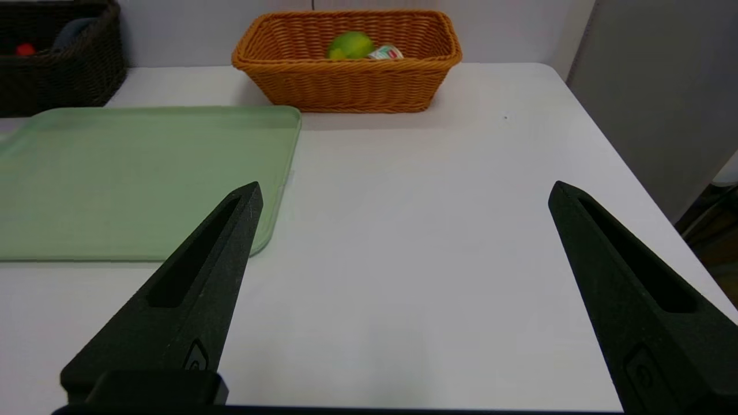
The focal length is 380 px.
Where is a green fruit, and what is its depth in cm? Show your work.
Pixel: (352, 45)
Endpoints: (330, 45), (373, 44)
Apparent size = √((373 − 330)² + (45 − 44)²) = 43 px
Actual size ≈ 6.2 cm
Depth = focal length × actual size / apparent size = 380 × 6.2 / 43 = 54.8 cm
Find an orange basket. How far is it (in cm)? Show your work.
Pixel: (306, 81)
Endpoints: (232, 61), (459, 61)
Apparent size = 459 − 232 = 227 px
Actual size ≈ 27.4 cm
Depth = focal length × actual size / apparent size = 380 × 27.4 / 227 = 45.9 cm
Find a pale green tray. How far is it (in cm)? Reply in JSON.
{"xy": [119, 174], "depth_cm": 43.2}
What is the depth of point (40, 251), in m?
0.354
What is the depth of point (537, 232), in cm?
36.5
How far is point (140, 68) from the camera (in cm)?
63.4
